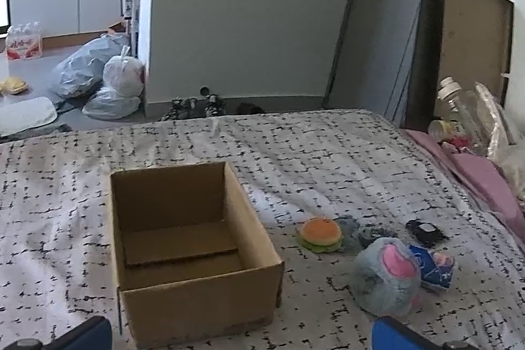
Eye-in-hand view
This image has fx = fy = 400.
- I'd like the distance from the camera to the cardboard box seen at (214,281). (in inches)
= 14.1
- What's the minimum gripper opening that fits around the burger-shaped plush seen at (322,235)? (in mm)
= 63
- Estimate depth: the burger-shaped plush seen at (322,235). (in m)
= 0.542
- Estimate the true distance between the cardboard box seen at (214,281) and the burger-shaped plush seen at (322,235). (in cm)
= 23.0
